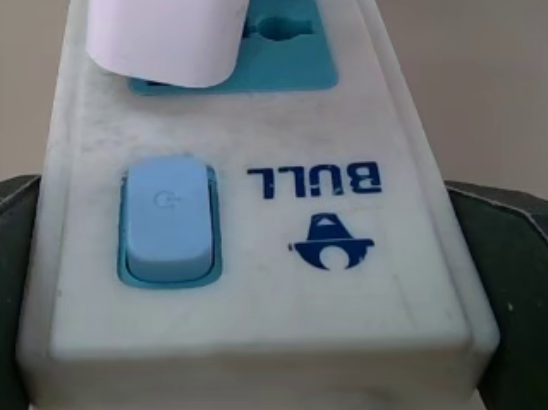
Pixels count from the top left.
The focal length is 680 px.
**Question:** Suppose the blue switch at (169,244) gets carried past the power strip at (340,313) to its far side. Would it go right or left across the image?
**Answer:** right

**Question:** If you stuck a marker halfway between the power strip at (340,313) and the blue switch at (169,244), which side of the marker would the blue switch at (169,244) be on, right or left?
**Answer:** left

